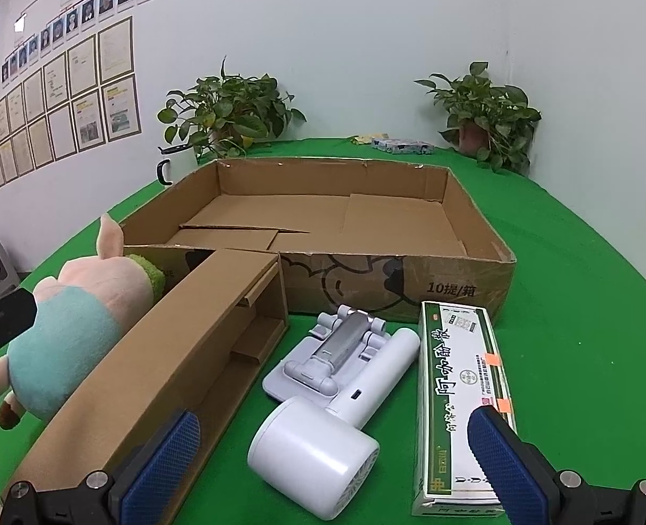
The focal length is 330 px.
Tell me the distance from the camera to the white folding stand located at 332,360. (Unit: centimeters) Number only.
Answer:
23.7
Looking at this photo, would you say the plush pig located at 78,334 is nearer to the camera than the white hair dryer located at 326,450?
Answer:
no
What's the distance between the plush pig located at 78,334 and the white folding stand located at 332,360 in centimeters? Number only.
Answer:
19.0
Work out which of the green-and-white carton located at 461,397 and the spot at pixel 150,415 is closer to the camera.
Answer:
spot at pixel 150,415
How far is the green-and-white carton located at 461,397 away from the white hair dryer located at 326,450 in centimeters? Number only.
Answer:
10.1
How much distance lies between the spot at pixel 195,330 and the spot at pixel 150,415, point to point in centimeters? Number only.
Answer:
6.0
